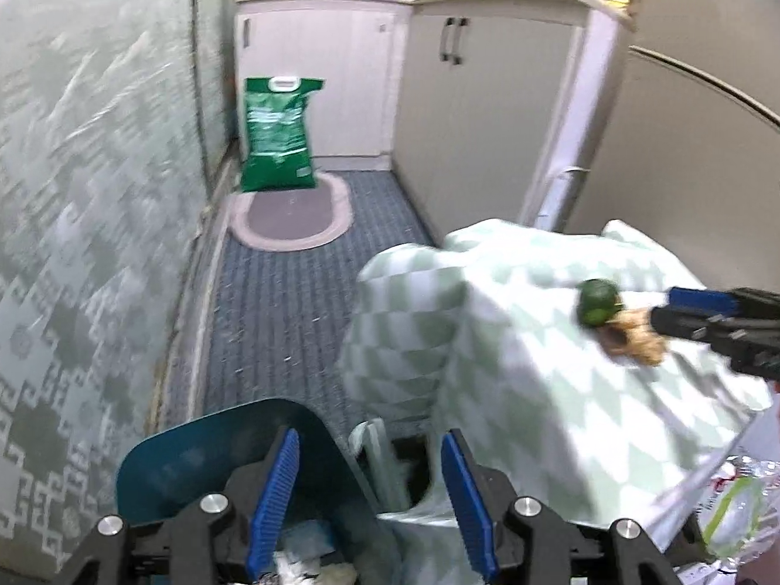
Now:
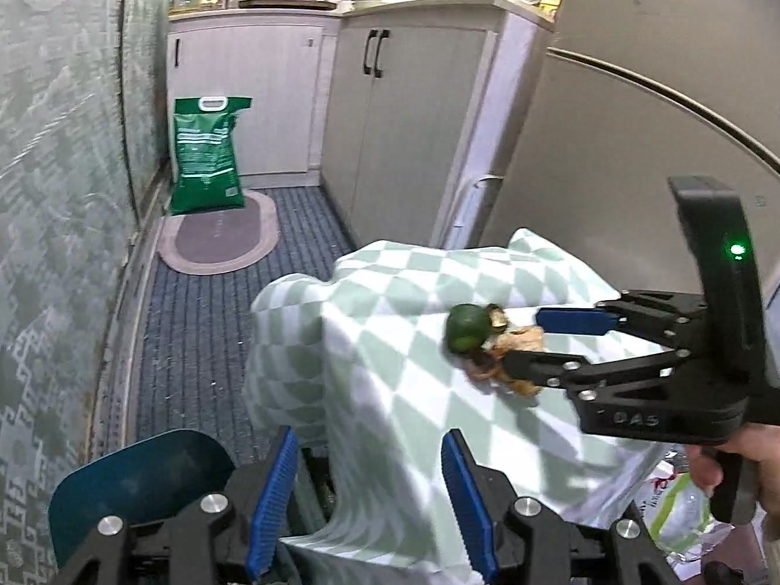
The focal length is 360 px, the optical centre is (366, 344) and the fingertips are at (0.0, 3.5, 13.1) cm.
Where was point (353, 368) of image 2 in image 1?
[504, 332]
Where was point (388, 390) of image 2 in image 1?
[541, 354]
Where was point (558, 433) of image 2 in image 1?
[674, 409]
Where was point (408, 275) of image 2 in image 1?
[535, 250]
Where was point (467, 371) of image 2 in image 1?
[598, 343]
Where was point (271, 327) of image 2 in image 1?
[391, 294]
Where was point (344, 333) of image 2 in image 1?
[491, 298]
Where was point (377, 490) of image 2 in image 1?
[513, 458]
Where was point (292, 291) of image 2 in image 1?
[417, 257]
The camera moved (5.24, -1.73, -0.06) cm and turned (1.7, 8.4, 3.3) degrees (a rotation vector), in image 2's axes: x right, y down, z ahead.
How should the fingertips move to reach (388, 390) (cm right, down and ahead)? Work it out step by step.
Match in image 1: (541, 354)
Lens distortion: too large to triangulate
Depth by eye ≈ 17.7 cm
Right of the camera = (x − centre x) × depth ÷ focal length = (388 − 366) × 17.7 ÷ 360 = 1.1 cm
Down from the camera = (y − centre y) × depth ÷ focal length = (390 − 344) × 17.7 ÷ 360 = 2.3 cm
From the fingertips = (right, down, depth) − fingertips = (1.1, 2.3, 17.7) − (0.0, 3.5, 13.1) = (1.1, -1.2, 4.6) cm
Between the fingers? no
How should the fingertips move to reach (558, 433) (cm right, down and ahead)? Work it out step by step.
Match in image 1: (674, 409)
Lens distortion: too large to triangulate
Depth by eye ≈ 18.3 cm
Right of the camera ≈ 11.1 cm
Down from the camera ≈ 5.2 cm
From the fingertips = (right, down, depth) − fingertips = (11.1, 5.2, 18.3) − (0.0, 3.5, 13.1) = (11.1, 1.7, 5.2) cm
Between the fingers? no
